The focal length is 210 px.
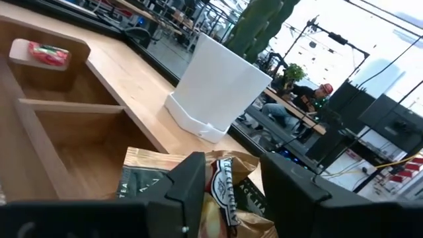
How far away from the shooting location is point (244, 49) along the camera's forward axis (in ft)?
1.101

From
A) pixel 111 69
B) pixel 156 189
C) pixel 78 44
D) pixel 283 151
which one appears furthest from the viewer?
pixel 283 151

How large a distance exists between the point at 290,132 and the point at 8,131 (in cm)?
259.8

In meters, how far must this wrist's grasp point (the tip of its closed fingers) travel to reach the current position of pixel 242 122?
2.580

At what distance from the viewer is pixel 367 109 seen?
2234 mm

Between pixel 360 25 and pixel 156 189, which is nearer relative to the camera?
pixel 156 189

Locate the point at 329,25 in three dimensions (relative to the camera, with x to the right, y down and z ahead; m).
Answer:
(1.618, -1.312, 2.977)

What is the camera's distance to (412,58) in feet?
8.513

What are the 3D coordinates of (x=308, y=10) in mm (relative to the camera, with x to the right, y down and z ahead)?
(1377, -1589, 3084)

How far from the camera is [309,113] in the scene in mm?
2488

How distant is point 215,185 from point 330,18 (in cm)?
358.1

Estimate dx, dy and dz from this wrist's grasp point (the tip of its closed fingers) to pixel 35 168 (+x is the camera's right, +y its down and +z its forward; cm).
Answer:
(-10.3, 0.7, 0.0)

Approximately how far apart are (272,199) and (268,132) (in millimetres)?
2397

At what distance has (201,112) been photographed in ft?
1.113

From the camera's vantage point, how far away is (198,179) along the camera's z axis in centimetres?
8.1

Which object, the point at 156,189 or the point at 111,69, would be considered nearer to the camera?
the point at 156,189

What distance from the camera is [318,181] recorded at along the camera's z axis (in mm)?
70

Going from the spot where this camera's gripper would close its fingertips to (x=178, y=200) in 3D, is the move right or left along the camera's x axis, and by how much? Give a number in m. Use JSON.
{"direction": "left", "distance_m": 0.020}

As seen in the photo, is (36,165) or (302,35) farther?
(302,35)

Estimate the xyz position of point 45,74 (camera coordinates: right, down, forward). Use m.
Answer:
(-0.152, -0.041, 0.192)

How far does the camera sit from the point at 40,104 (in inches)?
5.11

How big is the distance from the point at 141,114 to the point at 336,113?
255.4 centimetres

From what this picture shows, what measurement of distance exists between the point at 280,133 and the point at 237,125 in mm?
2049

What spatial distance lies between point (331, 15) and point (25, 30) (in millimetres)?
3570

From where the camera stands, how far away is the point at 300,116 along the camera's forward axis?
7.881ft

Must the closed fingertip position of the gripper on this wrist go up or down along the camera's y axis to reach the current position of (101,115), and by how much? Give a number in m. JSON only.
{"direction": "up", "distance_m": 0.022}

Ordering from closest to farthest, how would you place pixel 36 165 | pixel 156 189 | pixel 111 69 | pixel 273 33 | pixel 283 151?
pixel 156 189 → pixel 36 165 → pixel 273 33 → pixel 111 69 → pixel 283 151
